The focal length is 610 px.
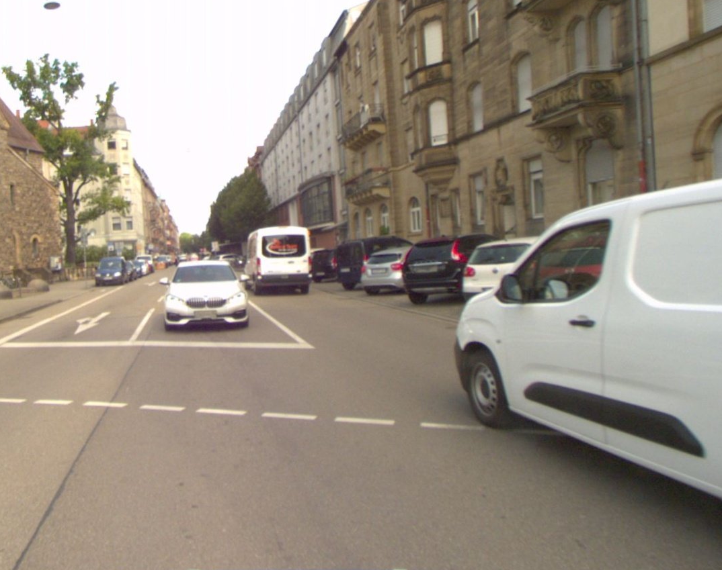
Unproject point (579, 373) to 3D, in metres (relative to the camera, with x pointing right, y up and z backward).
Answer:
(1.22, -0.53, -4.21)

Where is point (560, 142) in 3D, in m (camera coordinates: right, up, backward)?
(5.60, 4.35, -20.81)

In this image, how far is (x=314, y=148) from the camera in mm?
59434

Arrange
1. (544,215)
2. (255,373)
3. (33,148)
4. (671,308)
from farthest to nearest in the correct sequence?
(33,148) → (544,215) → (255,373) → (671,308)

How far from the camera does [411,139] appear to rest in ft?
113

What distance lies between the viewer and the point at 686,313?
11.4ft

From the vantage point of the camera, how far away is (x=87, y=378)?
27.3 ft

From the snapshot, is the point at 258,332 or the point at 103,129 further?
the point at 103,129

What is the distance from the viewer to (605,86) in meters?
18.6

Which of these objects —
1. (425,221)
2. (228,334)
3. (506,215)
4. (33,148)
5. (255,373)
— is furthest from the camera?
(33,148)

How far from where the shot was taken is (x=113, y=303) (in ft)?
72.1

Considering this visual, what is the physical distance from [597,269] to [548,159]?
1900 cm

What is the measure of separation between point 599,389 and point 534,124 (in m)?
17.9

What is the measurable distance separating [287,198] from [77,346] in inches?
2614

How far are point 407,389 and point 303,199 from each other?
55.2 metres

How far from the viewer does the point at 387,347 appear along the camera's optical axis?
10.8m

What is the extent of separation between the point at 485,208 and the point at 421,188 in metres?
5.82

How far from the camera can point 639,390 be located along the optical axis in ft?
12.2

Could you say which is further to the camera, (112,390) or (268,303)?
(268,303)

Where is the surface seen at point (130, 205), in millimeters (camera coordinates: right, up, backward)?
(-25011, 8510, -61892)

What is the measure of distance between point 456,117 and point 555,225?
8561 mm

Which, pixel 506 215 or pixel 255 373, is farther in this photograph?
pixel 506 215

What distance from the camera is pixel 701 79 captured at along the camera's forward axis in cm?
1631
